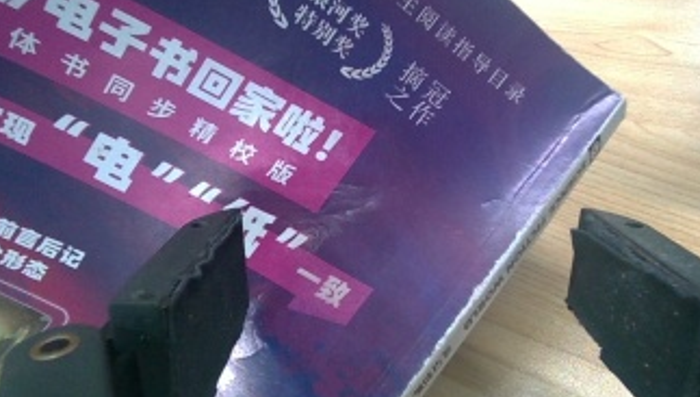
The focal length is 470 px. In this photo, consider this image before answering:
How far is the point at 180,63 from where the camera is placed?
115 millimetres

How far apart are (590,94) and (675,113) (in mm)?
96

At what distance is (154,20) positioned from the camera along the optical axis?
0.112 metres

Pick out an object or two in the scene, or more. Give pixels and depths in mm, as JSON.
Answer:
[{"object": "cover", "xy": [178, 92], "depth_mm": 116}]

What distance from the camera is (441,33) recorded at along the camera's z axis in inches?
4.06

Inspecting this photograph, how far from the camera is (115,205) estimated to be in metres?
0.114

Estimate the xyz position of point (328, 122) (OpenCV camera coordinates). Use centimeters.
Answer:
(-0.5, -1.7, 10.4)

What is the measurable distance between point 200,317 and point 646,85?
7.96 inches

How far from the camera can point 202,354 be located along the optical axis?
68 millimetres

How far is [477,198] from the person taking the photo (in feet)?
0.345

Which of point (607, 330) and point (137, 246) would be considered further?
point (137, 246)

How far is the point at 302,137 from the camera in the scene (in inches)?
4.08

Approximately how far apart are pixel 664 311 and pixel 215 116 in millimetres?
101

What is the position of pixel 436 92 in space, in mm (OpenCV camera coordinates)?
(20, -24, 106)

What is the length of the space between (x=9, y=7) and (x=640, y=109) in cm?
20.6

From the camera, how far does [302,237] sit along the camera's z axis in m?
0.101

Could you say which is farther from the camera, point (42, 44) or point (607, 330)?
point (42, 44)
